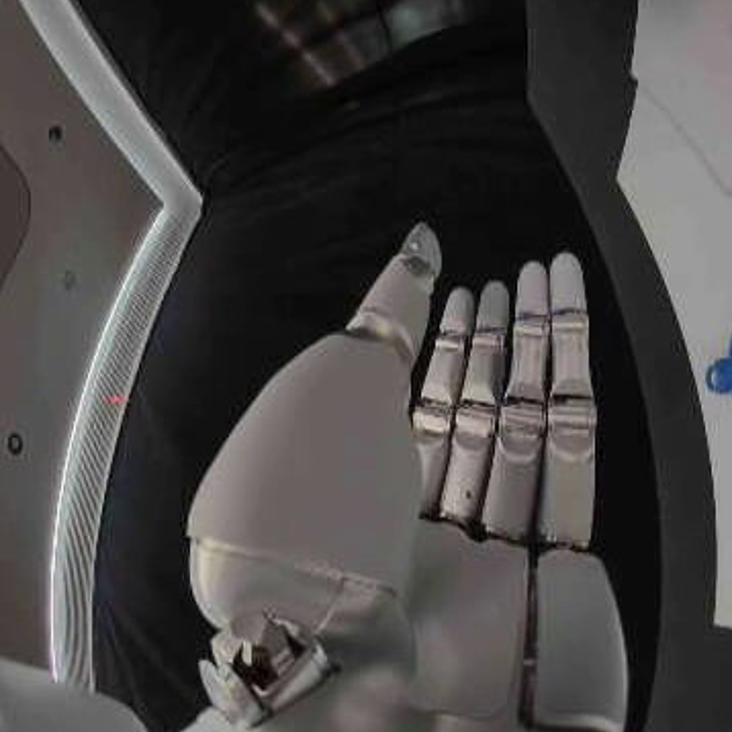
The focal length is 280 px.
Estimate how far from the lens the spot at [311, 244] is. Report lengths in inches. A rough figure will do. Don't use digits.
thirty-eight inches

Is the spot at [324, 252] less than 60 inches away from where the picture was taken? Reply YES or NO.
YES

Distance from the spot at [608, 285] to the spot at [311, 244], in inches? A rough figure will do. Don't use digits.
thirty-seven inches

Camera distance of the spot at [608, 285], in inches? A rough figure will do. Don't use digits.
twenty-one inches

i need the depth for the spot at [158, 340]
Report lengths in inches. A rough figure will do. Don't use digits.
forty-eight inches

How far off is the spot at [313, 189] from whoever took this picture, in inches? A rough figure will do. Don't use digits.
forty-three inches

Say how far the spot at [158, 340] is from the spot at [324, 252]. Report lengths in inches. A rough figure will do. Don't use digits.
forty inches

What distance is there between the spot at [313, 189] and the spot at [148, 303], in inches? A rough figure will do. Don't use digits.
forty-two inches

